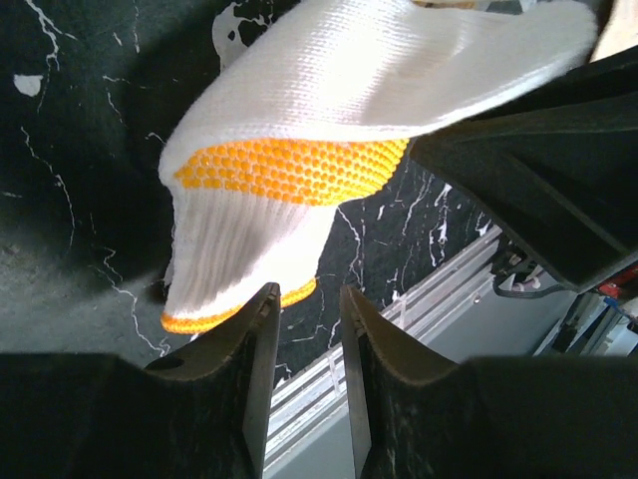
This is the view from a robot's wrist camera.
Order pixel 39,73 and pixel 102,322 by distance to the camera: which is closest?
Pixel 39,73
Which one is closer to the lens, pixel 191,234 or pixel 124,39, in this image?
Pixel 124,39
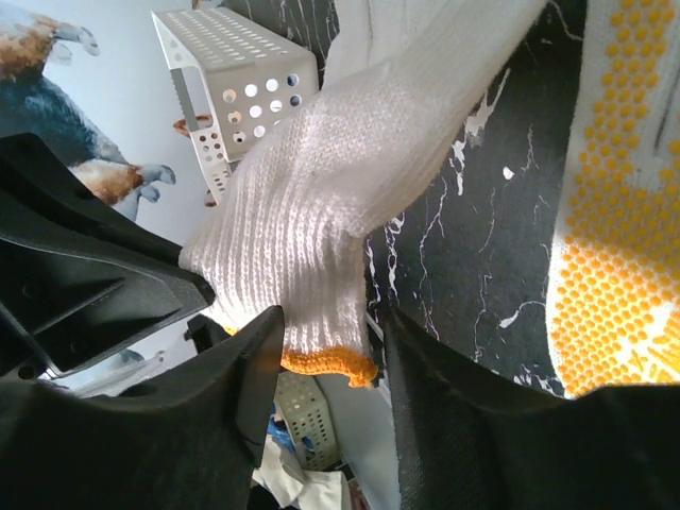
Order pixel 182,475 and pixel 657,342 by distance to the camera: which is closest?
Pixel 182,475
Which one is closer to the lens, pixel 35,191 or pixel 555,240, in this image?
Pixel 555,240
